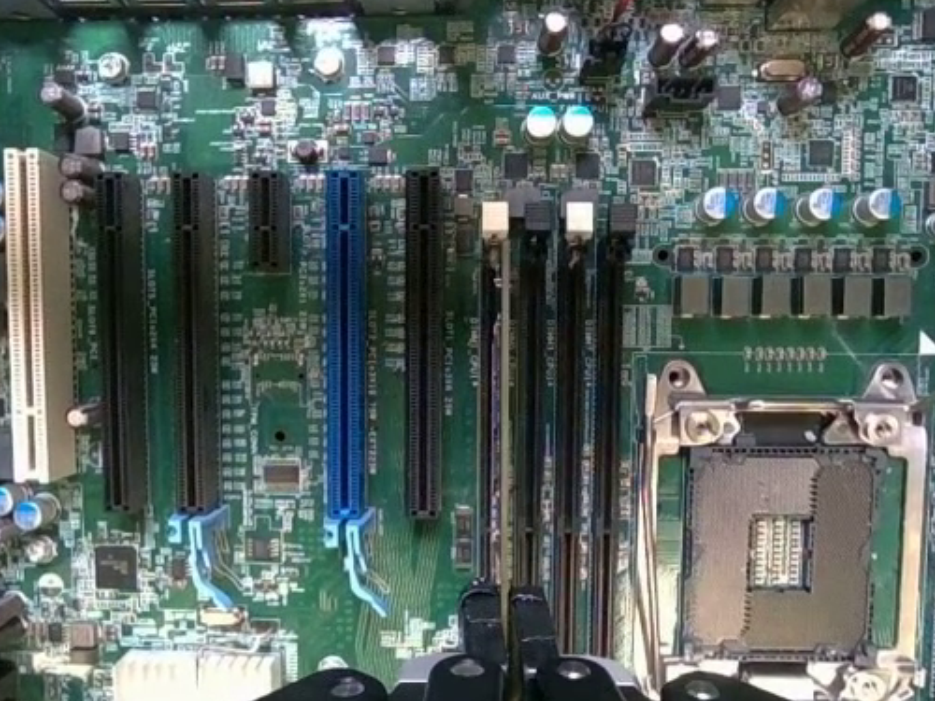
Before I do anything, I need to know how wide the empty CPU socket is. Give it in metres. Just the number.
0.05
Estimate depth: the motherboard. Give it in metres. Just the number.
0.20
Tell me how far it is between the motherboard seen at (292, 479) and the empty CPU socket seen at (782, 543). Give it in metres. Just the number.
0.13
